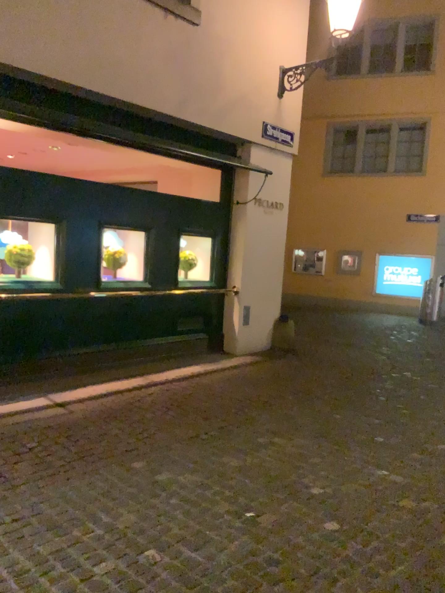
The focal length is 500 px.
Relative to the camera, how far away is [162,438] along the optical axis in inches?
159

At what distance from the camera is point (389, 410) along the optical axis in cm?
493

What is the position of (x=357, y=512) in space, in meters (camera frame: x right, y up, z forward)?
(0.81, -1.33, 2.98)

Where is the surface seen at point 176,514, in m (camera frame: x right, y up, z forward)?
(-0.26, -1.29, 2.87)

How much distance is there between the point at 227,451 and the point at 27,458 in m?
1.44

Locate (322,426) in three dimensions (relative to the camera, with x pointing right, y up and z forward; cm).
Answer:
(90, -122, 445)

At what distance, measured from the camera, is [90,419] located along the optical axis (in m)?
4.32

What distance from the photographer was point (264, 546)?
2.58 meters

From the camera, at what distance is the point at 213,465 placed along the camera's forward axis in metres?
3.55

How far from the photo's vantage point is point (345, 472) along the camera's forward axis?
3516 mm

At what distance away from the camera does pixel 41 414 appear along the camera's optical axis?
4.32 m

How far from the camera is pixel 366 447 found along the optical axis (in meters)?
4.00

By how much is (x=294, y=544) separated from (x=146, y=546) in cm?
77

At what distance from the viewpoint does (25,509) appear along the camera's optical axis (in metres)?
2.86
